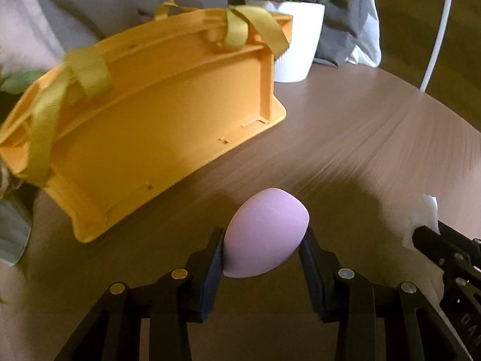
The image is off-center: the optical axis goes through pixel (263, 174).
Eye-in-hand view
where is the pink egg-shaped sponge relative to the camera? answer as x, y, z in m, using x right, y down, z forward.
(0.001, 0.025, 0.098)
